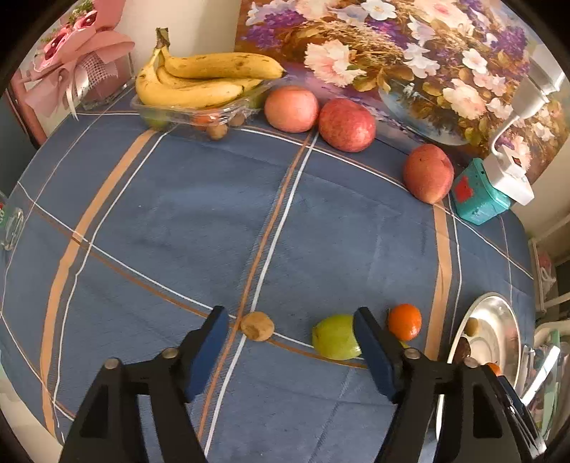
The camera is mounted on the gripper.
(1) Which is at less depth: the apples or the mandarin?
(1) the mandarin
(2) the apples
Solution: (1)
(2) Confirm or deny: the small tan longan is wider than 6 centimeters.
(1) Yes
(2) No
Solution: (2)
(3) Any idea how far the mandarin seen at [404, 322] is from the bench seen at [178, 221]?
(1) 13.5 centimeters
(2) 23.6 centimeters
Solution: (2)
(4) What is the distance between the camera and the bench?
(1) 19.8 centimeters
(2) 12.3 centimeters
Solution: (1)
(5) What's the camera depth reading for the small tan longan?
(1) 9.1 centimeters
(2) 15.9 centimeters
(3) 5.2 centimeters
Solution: (2)
